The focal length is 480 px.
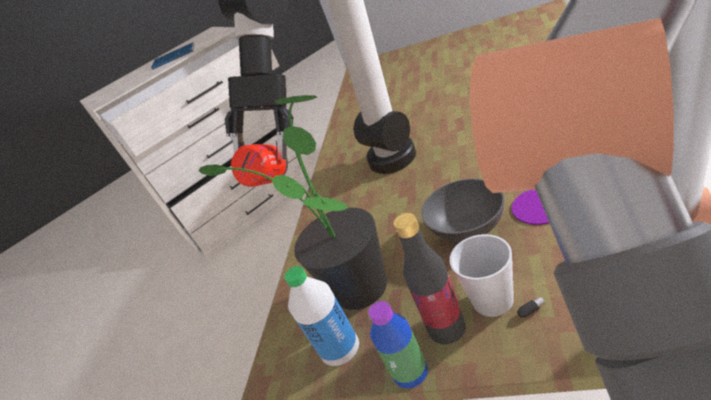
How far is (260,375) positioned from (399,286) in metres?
0.283

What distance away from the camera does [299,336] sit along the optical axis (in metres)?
0.858

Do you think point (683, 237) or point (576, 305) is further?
point (576, 305)

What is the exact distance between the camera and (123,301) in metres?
2.312

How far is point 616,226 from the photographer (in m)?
0.210

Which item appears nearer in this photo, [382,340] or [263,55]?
[382,340]

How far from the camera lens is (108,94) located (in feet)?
6.786

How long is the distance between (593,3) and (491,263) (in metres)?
0.575

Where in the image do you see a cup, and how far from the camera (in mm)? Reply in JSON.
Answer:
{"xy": [483, 263], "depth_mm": 772}

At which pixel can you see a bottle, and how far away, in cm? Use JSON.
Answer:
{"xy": [320, 317], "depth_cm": 71.6}

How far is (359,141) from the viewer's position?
1.172 m

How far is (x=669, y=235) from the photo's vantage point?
20.5 centimetres

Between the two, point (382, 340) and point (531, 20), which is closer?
point (382, 340)

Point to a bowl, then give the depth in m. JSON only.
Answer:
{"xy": [463, 209], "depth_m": 0.952}

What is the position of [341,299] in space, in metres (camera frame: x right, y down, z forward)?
(-0.024, 0.173, 0.840)

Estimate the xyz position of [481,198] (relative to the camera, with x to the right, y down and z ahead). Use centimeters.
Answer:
(24.4, -0.2, 93.6)

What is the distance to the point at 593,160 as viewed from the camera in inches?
8.41

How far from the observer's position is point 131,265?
255.0 centimetres

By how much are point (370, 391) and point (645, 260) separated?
0.594 meters

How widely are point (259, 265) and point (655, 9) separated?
2048 millimetres
